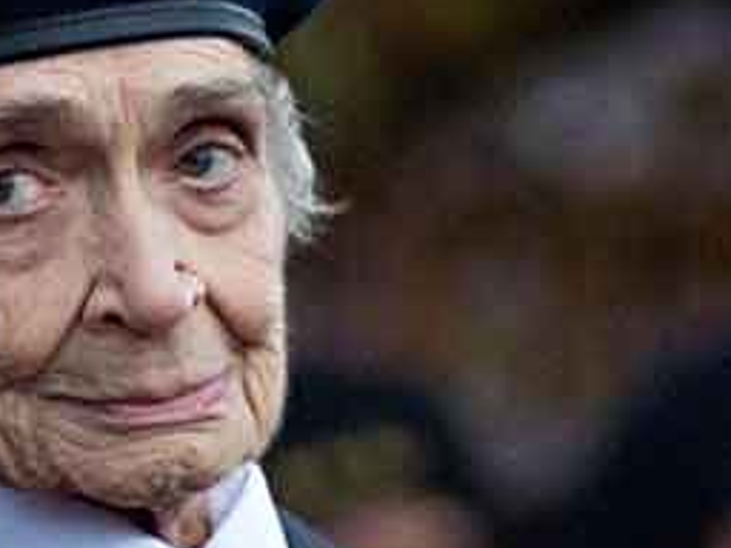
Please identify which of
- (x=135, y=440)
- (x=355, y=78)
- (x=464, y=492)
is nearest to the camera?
(x=135, y=440)

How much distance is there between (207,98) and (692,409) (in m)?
8.85

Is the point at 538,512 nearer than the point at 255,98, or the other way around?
the point at 255,98

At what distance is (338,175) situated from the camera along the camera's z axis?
1887 centimetres

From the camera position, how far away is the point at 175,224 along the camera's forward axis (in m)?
7.13

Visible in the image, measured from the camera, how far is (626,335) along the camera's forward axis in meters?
19.4

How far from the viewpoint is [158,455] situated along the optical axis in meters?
7.05

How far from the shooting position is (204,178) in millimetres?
7202

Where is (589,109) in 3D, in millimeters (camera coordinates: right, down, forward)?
(495, -363, 20239)

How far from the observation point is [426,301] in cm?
1977

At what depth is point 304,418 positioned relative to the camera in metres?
15.8

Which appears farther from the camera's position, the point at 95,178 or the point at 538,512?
the point at 538,512

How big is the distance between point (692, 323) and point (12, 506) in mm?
11796

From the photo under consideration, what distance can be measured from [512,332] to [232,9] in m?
12.5

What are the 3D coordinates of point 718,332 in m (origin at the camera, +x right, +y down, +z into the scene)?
(0.68, 0.11, 17.65)

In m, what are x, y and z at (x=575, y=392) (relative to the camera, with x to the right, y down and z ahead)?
(0.45, 0.26, 19.74)

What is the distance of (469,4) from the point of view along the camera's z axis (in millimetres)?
18813

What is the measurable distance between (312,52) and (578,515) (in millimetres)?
1770

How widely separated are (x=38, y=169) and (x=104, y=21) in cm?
14

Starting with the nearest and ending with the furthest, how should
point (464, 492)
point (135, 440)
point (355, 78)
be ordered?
point (135, 440)
point (464, 492)
point (355, 78)

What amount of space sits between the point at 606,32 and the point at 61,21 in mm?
12659

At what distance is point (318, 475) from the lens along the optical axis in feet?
50.9

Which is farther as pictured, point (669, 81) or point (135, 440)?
point (669, 81)
